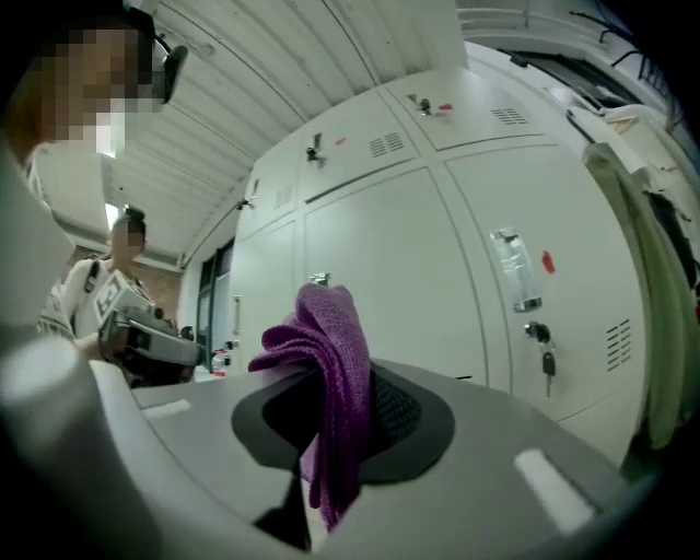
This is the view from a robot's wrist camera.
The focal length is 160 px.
**Question:** Which is farther out, the point at (478, 310) or the point at (412, 202)?
(A) the point at (412, 202)
(B) the point at (478, 310)
**Answer:** (A)

**Question:** distance camera the point at (356, 228)
(A) 11.1 inches
(B) 15.8 inches
(C) 7.8 inches
**Answer:** (A)

**Question:** Quick one: the point at (405, 333) nearer the lens than the point at (345, 283)?
(A) No
(B) Yes
**Answer:** (B)

**Question:** please estimate depth for the point at (475, 188)
(A) 29.5 inches
(B) 57.4 inches
(C) 15.2 inches
(D) 7.8 inches
**Answer:** (D)

